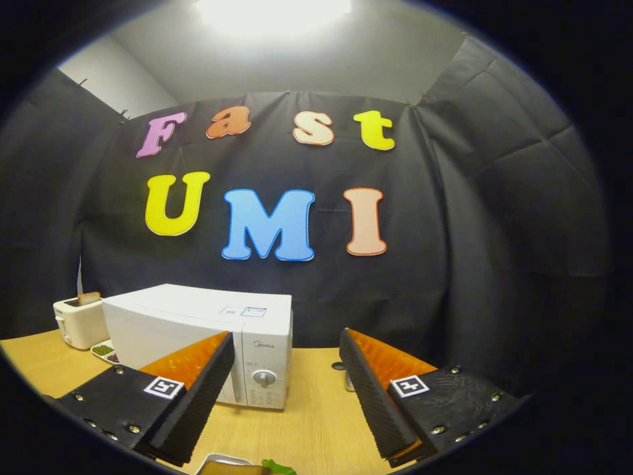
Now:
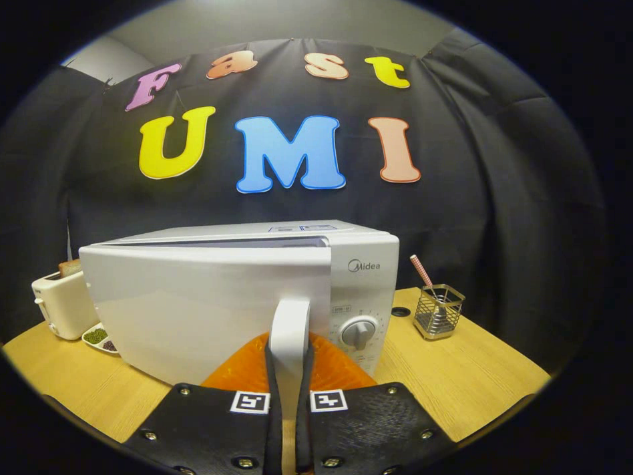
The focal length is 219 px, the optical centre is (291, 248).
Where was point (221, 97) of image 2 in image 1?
[216, 161]
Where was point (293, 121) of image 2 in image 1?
[274, 194]
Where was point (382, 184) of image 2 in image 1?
[348, 256]
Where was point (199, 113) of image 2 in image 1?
[197, 177]
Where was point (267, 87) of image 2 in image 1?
[256, 154]
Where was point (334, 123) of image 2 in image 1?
[310, 197]
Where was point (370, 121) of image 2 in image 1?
[345, 193]
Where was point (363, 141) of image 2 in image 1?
[335, 214]
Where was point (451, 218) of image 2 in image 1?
[410, 286]
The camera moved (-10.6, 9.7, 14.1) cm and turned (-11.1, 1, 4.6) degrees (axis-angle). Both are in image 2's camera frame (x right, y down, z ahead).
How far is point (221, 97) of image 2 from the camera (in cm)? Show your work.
In image 1: (216, 161)
Lens distortion: too large to triangulate
Depth ≈ 57.7 cm
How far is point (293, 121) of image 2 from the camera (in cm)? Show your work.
In image 1: (274, 194)
Lens distortion: too large to triangulate
Depth ≈ 59.2 cm
